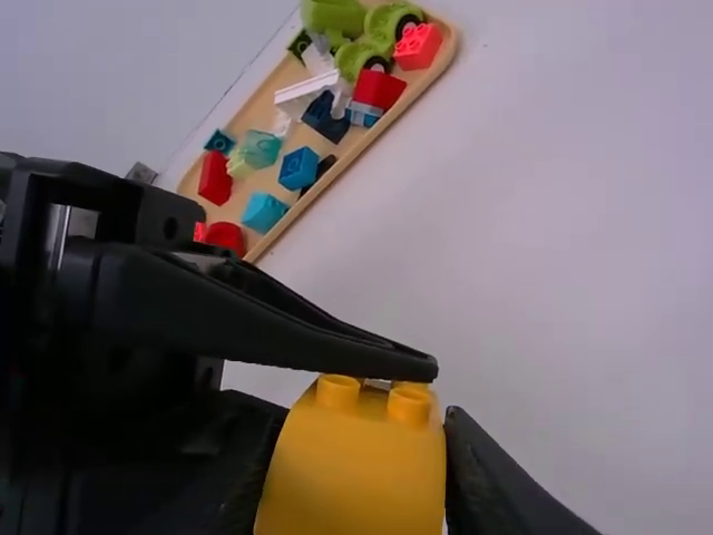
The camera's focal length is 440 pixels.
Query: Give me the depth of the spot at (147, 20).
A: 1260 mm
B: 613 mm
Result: B: 613 mm
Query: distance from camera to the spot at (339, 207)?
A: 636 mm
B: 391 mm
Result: B: 391 mm
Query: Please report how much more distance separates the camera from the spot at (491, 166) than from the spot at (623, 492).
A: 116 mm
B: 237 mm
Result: A: 116 mm
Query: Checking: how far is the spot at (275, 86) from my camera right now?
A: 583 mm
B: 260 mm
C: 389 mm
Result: A: 583 mm
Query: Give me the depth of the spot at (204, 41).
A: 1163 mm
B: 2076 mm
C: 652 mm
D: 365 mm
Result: C: 652 mm
